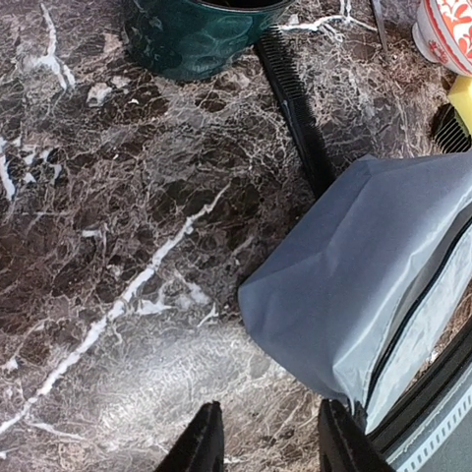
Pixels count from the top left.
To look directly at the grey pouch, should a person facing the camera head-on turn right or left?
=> left
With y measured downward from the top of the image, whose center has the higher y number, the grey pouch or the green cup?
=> the grey pouch
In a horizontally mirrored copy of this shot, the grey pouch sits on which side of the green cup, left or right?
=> left
